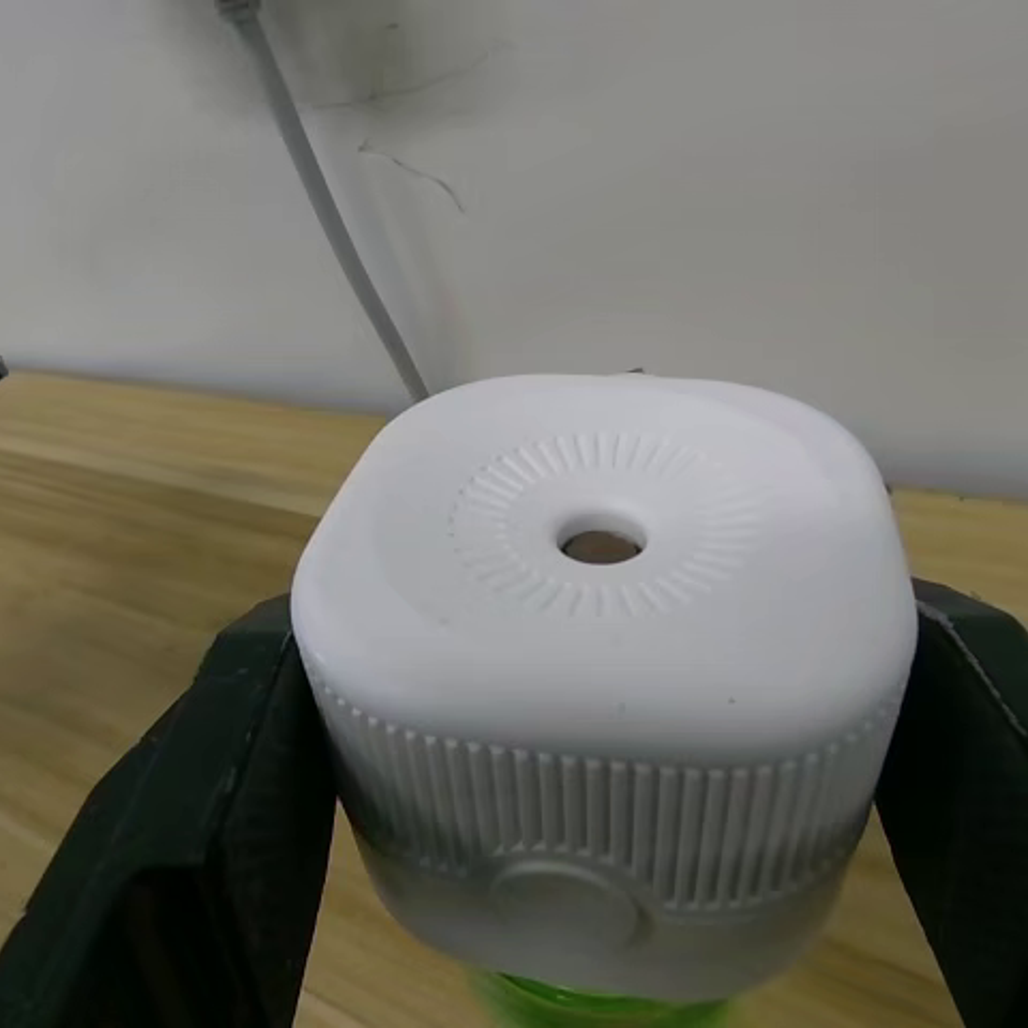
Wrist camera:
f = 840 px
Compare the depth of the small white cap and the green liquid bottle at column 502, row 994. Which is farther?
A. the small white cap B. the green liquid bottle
B.
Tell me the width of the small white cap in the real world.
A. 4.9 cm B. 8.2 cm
A.
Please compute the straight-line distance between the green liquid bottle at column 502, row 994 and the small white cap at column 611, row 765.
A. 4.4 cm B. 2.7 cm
A.
